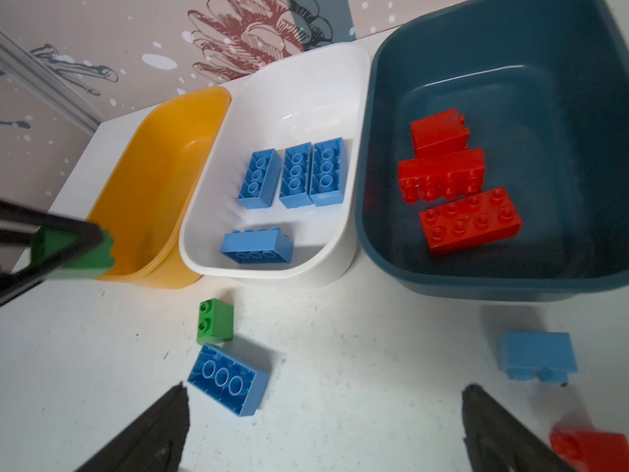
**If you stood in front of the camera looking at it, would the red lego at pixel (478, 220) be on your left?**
yes

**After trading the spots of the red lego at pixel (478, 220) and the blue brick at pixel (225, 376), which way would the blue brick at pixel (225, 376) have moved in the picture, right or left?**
right

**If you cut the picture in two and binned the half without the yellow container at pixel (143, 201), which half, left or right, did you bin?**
right

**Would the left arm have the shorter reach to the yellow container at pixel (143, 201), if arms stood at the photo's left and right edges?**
yes

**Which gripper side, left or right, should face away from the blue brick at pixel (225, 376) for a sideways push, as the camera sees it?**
right

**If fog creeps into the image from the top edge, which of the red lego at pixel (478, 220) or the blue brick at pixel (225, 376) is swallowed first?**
the red lego

